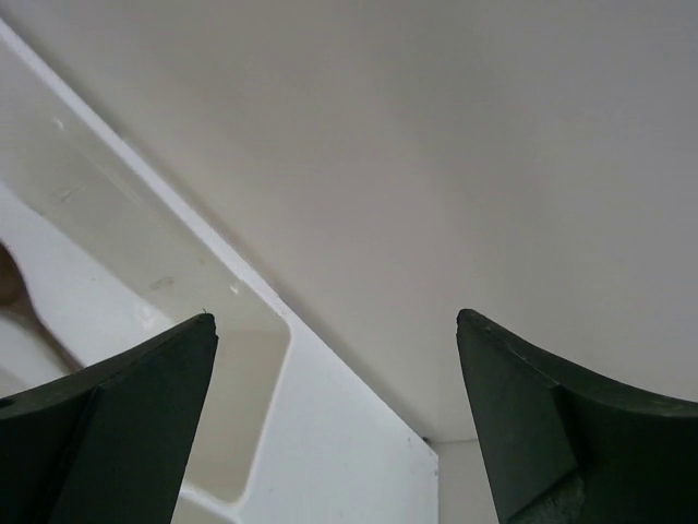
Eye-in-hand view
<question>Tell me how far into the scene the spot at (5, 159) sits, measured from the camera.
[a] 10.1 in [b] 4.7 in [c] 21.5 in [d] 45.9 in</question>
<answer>[a] 10.1 in</answer>
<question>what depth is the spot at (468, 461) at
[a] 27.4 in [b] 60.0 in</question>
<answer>[a] 27.4 in</answer>
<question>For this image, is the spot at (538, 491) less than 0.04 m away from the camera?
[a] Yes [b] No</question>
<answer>[b] No</answer>
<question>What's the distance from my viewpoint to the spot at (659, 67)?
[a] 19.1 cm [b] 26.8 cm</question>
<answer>[b] 26.8 cm</answer>
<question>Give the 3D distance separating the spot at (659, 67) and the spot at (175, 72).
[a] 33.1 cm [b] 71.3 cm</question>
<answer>[a] 33.1 cm</answer>
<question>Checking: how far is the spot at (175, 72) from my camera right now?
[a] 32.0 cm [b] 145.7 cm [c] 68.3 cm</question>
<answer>[a] 32.0 cm</answer>
